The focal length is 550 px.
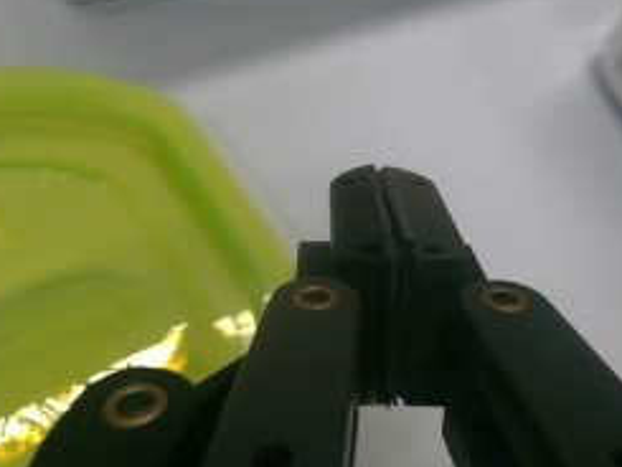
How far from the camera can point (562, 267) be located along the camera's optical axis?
17.0cm

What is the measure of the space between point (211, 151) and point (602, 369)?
0.137 m

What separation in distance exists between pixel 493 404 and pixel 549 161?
145mm

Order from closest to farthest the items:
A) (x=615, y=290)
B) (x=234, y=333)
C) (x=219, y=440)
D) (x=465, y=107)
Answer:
(x=219, y=440), (x=234, y=333), (x=615, y=290), (x=465, y=107)

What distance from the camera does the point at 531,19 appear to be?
0.715ft

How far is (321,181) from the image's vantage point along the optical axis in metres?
0.175

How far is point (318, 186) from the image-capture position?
0.571ft

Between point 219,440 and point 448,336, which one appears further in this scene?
point 448,336

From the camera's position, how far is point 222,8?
7.98 inches

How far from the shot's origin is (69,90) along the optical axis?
0.175m

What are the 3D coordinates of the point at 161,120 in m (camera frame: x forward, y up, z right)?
(0.176, 0.036, -0.047)

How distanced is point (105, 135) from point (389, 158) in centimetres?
8.9

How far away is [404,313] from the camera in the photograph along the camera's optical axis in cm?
8.6

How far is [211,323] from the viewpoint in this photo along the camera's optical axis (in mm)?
143

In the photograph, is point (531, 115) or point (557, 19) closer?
point (531, 115)

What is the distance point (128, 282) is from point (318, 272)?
0.073 meters

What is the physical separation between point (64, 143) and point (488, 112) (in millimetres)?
140

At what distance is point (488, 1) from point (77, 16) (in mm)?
157

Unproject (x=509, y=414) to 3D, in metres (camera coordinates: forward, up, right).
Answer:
(0.060, -0.020, 0.022)

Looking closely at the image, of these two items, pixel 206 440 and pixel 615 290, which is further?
pixel 615 290

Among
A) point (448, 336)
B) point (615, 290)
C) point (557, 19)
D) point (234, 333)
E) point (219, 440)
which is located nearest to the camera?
point (219, 440)

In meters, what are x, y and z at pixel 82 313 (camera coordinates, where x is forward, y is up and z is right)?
(0.138, -0.020, -0.056)

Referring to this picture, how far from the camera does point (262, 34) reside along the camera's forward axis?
0.200 meters
